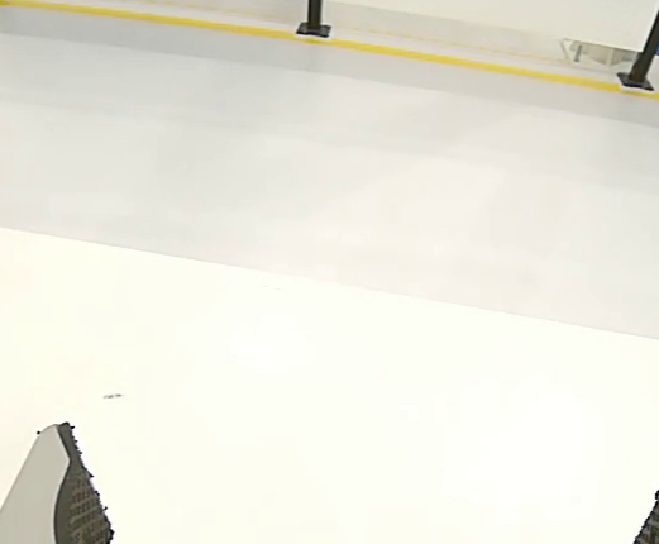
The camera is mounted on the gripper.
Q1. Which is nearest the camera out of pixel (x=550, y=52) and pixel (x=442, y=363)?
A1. pixel (x=442, y=363)

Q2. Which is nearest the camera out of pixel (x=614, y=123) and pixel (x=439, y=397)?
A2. pixel (x=439, y=397)

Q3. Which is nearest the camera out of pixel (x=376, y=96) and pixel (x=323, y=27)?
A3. pixel (x=376, y=96)

